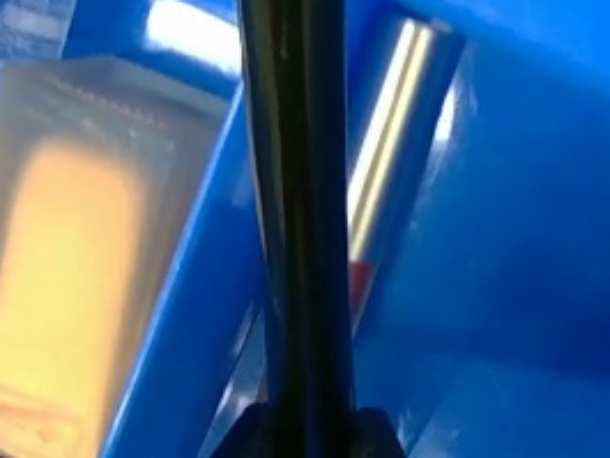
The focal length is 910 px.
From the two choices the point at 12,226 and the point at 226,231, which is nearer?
the point at 226,231

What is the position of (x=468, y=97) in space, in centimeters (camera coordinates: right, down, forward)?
(2.7, -2.1, 15.1)

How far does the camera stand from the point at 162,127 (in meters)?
0.140

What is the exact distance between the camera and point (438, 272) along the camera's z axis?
0.523ft

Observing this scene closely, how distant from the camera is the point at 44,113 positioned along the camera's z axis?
142 mm

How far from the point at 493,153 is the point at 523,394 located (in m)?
0.044

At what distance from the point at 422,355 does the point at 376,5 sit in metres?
0.063

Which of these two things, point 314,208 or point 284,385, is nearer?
point 314,208

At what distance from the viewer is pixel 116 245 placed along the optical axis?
5.66 inches

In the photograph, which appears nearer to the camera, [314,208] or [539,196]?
[314,208]

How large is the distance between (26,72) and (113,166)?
0.020 meters

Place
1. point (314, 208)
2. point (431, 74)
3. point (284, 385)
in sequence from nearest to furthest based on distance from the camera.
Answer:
point (314, 208), point (284, 385), point (431, 74)

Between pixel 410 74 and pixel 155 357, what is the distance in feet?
0.195

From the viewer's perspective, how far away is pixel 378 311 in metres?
0.164

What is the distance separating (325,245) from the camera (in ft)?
0.325

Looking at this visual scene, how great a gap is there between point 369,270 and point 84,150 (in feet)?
0.166

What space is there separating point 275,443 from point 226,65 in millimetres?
70

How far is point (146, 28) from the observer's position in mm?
165

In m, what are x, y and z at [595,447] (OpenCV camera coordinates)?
(0.052, 0.039, 0.158)

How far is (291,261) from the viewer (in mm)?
101

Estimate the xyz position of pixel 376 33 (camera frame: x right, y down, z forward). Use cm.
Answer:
(1.1, -3.0, 14.2)

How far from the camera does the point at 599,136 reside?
14.6 centimetres

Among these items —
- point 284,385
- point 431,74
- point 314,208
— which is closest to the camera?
point 314,208
